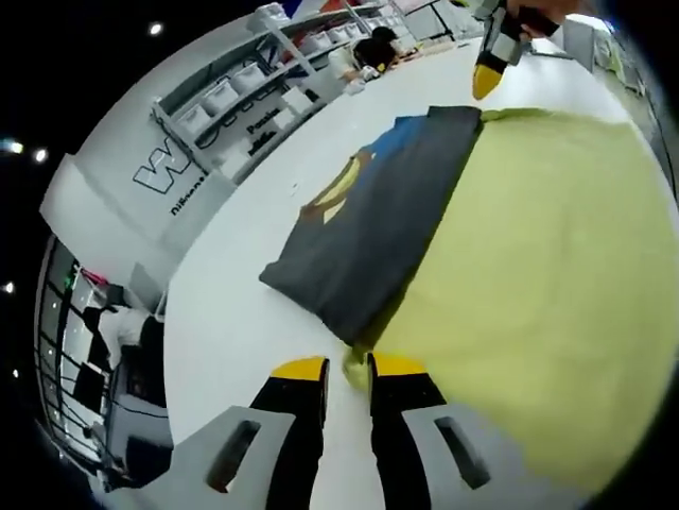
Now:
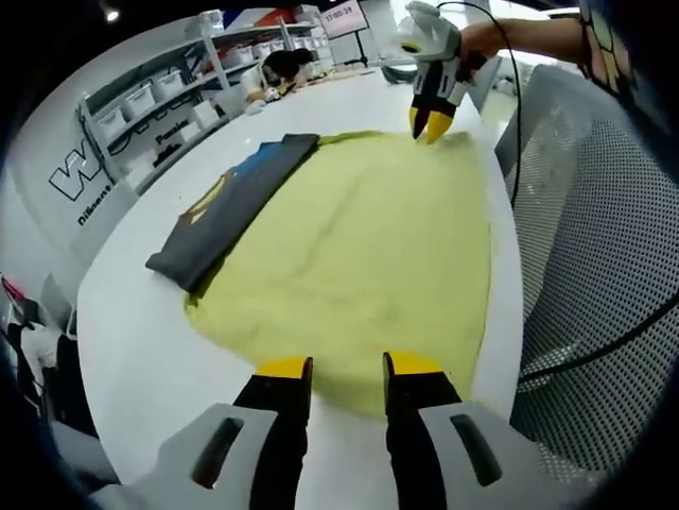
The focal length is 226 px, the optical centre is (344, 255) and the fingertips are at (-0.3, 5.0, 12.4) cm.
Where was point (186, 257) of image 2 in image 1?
[331, 279]
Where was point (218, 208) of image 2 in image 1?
[365, 202]
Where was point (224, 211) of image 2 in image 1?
[379, 207]
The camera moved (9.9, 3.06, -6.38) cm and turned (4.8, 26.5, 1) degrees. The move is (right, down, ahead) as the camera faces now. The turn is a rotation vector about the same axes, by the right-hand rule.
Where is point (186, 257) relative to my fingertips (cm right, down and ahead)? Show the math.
In image 1: (331, 279)
Lens distortion: noticeable, but triangulation still works here
With the camera's turn undone = (331, 279) rotated by (-4.8, -26.5, -1) degrees = (214, 305)
Parallax in y = 305 - 257 = 48 px
Pixels from centre = 305 - 255 = 50 px
Depth = (focal length * move down - pixels from centre * move ahead) / parallax = (226 * 3.06 - 50 * (-6.38)) / 48 = (691.56 - (-319)) / 48 = 1010.56 / 48 = 21.1 cm
Right of the camera ≈ -18.1 cm
Down from the camera ≈ 0.3 cm
From the fingertips = (right, down, depth) - fingertips = (-18.1, 0.3, 21.1) - (-0.3, 5.0, 12.4) = (-17.8, -4.7, 8.7) cm
Between the fingers? no
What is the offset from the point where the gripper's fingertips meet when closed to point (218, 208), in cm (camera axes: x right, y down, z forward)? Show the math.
In image 1: (365, 202)
Lens distortion: too large to triangulate
Depth by eye ≈ 28.5 cm
Right of the camera ≈ -18.4 cm
Down from the camera ≈ -6.7 cm
From the fingertips = (right, down, depth) - fingertips = (-18.4, -6.7, 28.5) - (-0.3, 5.0, 12.4) = (-18.1, -11.7, 16.1) cm
Between the fingers? no
